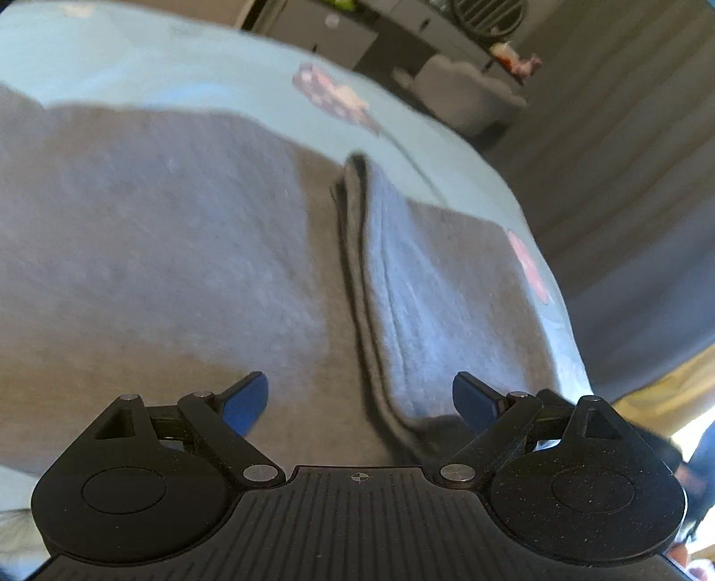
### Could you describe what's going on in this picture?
A black two-fingered gripper with blue pads is held over a pale blue surface that looks like a bed, with pinkish printed patches on it. A large piece of grey fabric is spread across it, with a raised fold near the middle. Furniture can be seen in the blurry background.

### how far behind the point at <157, 246>, depth-wise, is pixel <515, 160>, in centimeters?
roughly 117.5 cm

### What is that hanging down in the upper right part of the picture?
A grey curtain

